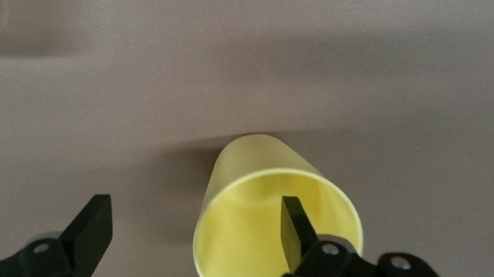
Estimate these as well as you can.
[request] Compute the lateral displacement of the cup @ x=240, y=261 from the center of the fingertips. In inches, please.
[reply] Probably 1 in to the right.
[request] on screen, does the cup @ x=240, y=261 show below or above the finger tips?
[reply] In the 2D image, the cup @ x=240, y=261 is below the finger tips.
